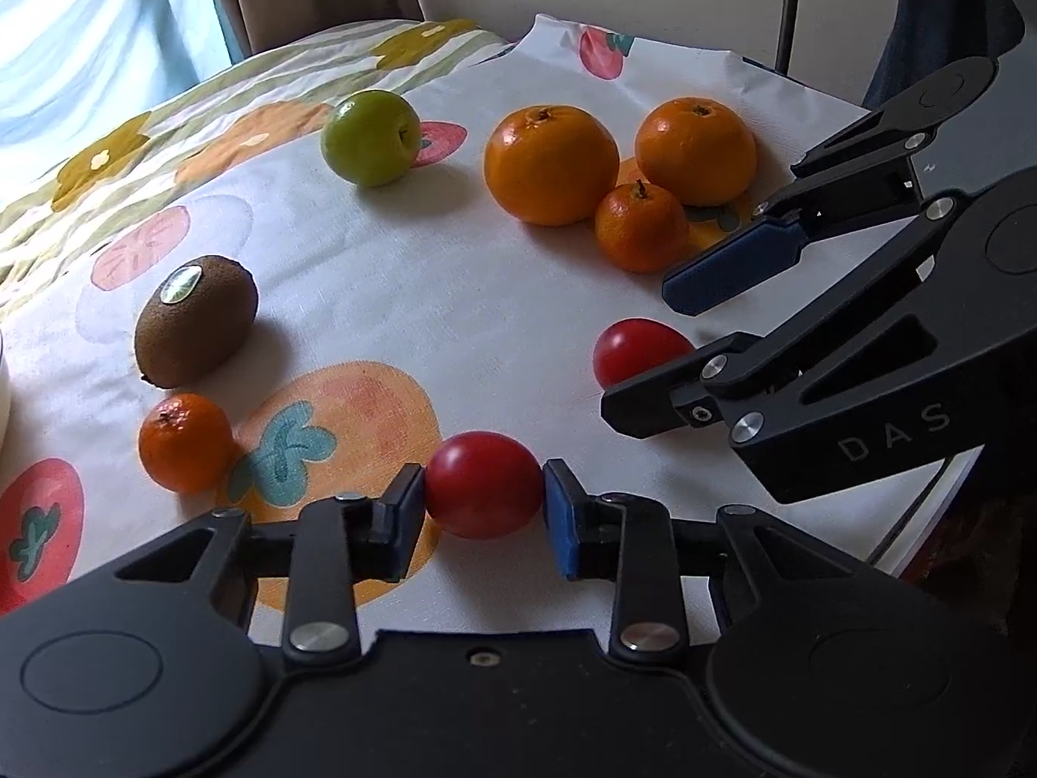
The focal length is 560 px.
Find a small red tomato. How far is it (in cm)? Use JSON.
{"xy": [484, 484], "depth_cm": 13.8}
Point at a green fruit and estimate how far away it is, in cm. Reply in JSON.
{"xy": [371, 135], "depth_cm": 27.2}
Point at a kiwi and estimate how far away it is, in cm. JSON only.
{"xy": [196, 321], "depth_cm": 20.6}
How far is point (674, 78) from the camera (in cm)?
27.9
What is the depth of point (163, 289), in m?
0.209
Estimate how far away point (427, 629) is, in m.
0.144
